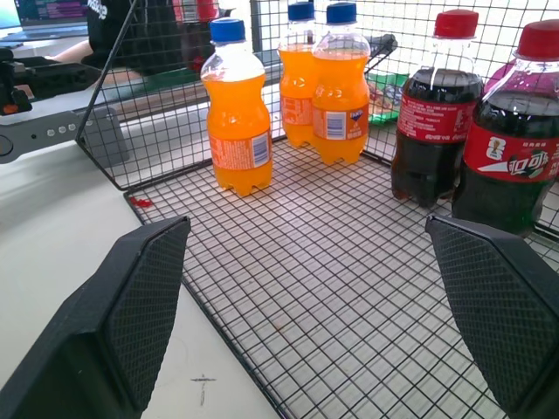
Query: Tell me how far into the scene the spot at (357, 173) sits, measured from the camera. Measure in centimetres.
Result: Its depth is about 39.0 cm.
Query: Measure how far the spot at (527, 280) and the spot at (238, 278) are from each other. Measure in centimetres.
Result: Somewhere around 22.6 cm.
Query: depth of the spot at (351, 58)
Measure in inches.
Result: Its depth is about 13.5 in.
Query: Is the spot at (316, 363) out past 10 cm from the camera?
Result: yep
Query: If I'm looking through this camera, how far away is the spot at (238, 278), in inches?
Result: 10.7 in, roughly.
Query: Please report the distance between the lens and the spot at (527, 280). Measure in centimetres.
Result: Somewhere near 6.4 cm.
